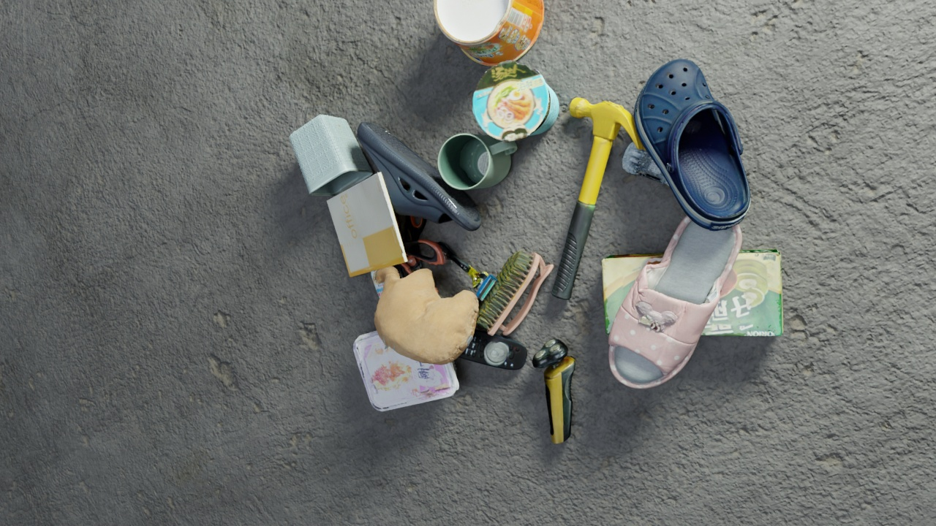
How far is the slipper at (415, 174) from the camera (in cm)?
107.1
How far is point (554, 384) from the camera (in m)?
1.026
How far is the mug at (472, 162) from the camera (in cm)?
101.6
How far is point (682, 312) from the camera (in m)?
0.876
